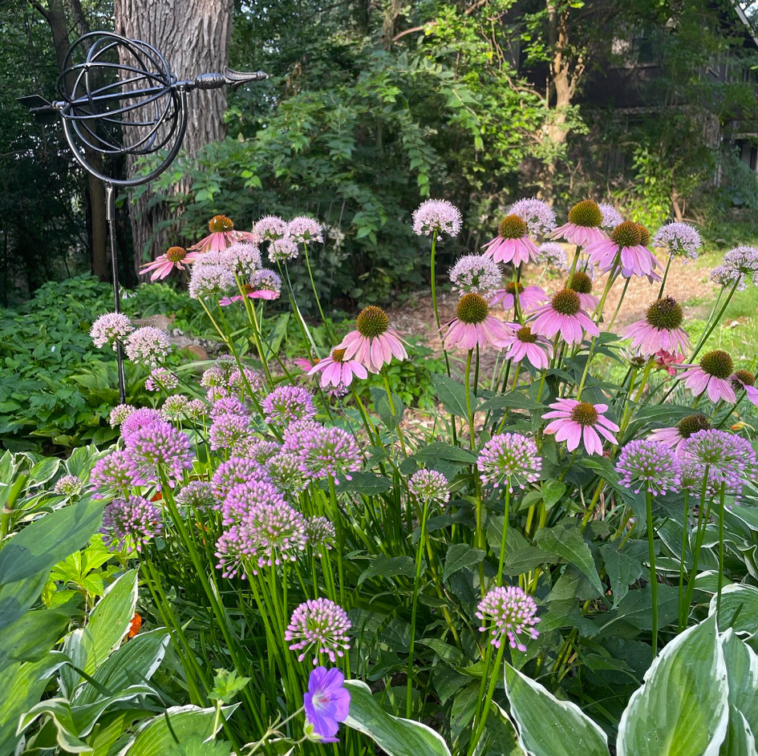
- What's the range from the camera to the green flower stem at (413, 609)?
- From the lens, the green flower stem at (413, 609) is about 1.033 metres away.
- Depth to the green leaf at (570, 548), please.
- The camera depth at the green leaf at (570, 548) is 1.103 metres.
